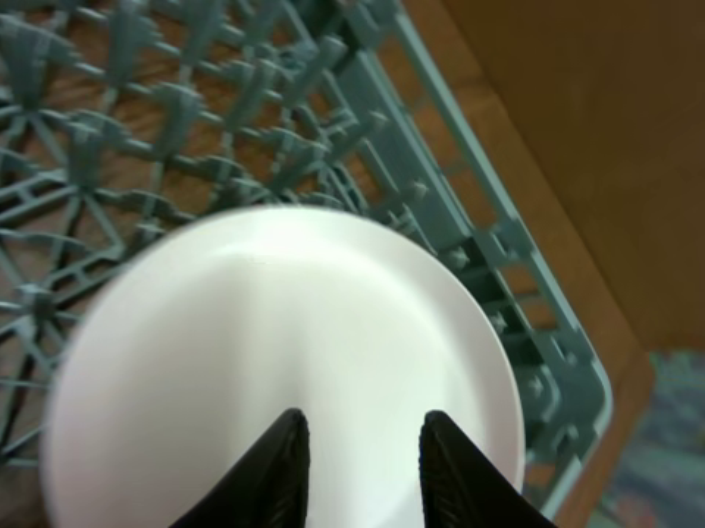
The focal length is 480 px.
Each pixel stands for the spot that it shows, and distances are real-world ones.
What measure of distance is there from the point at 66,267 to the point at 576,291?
0.485 meters

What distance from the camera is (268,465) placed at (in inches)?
2.76

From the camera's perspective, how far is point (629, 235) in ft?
1.679

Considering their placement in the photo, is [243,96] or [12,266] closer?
[12,266]

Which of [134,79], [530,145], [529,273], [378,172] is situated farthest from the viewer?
[530,145]

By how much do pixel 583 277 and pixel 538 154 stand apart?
0.150 metres

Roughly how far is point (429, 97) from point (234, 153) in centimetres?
14.3

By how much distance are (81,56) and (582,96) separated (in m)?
0.435

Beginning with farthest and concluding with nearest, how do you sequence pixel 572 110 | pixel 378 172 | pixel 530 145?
pixel 530 145
pixel 572 110
pixel 378 172

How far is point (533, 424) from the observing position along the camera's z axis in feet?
1.223

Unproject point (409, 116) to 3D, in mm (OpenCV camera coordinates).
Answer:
(43, -111, 358)

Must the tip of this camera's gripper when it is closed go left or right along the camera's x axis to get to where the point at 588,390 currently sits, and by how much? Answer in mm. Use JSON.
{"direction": "right", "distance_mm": 178}

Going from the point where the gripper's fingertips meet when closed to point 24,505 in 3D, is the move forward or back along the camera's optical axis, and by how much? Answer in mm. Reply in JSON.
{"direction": "forward", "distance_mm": 150}

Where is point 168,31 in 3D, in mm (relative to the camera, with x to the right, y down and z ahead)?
(-128, -162, 331)

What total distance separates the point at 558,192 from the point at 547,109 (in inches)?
3.85

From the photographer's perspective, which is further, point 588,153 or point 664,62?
point 588,153

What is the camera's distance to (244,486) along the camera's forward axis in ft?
0.210

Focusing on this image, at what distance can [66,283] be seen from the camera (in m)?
0.267

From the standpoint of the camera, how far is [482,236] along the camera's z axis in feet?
1.188

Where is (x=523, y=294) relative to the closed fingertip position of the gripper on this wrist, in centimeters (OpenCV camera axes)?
(13.0, -1.1, 27.0)

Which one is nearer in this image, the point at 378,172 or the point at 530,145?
the point at 378,172

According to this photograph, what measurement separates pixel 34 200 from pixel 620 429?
1.888ft

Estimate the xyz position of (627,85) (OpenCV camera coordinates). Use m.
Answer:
(0.258, -0.167, 0.436)

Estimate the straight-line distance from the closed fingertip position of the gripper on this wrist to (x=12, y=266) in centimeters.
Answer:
24.2

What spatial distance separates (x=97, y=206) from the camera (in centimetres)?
28.1

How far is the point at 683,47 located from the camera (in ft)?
1.287

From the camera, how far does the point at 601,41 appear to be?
1.416 ft
